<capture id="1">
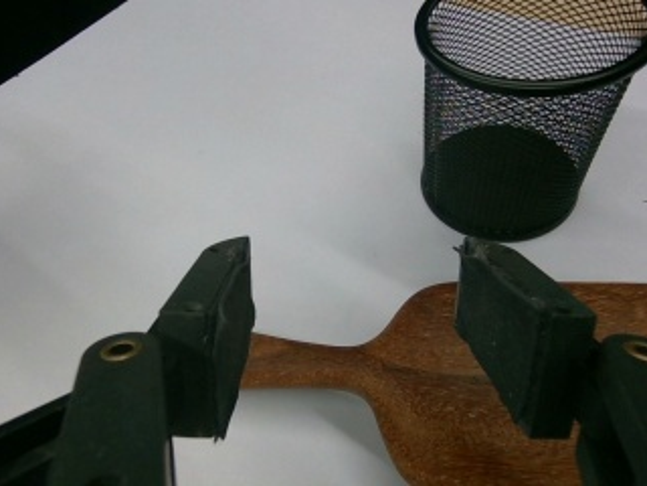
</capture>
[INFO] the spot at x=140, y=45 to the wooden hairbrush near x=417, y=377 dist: 39.7 centimetres
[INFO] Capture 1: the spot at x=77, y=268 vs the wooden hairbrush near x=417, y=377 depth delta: 10.7 centimetres
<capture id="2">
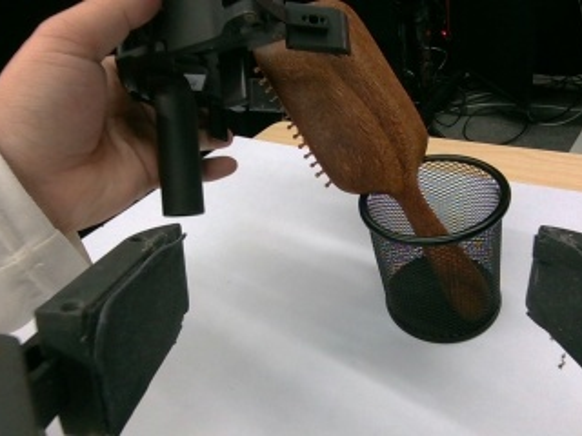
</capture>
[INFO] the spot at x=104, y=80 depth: 20.5 centimetres
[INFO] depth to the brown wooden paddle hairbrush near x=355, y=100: 24.5 centimetres
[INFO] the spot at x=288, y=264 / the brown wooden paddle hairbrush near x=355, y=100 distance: 17.9 centimetres
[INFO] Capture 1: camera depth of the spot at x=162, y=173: 30.2 centimetres
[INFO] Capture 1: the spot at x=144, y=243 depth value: 26.9 centimetres
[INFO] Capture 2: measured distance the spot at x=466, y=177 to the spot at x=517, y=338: 11.2 centimetres
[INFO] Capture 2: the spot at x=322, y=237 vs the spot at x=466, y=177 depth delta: 13.6 centimetres
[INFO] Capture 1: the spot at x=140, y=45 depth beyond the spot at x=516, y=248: 18.0 centimetres
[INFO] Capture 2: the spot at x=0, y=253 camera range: 19.0 centimetres
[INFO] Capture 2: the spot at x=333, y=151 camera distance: 24.4 centimetres
